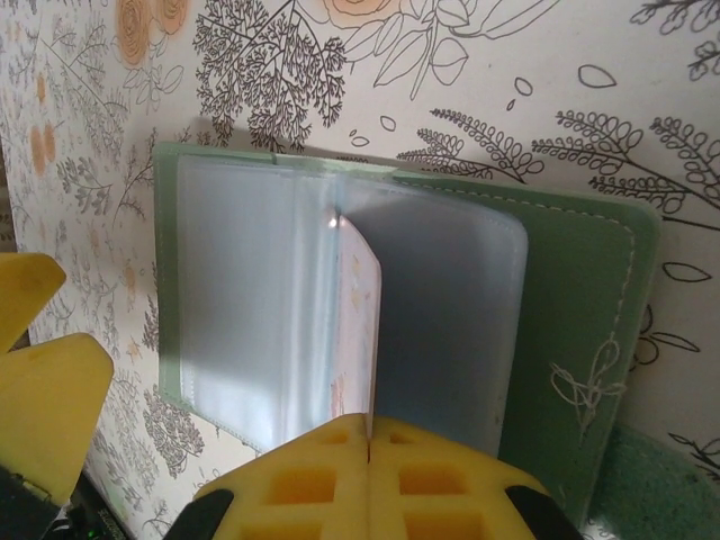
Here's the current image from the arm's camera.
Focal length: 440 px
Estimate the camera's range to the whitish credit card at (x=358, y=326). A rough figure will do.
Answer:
11 centimetres from the camera.
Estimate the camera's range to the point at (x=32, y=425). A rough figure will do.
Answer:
10 centimetres from the camera.
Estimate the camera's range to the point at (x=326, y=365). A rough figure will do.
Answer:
14 centimetres from the camera.
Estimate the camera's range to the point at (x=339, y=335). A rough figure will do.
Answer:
13 centimetres from the camera.
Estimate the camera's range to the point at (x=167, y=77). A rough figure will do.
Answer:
18 centimetres from the camera.
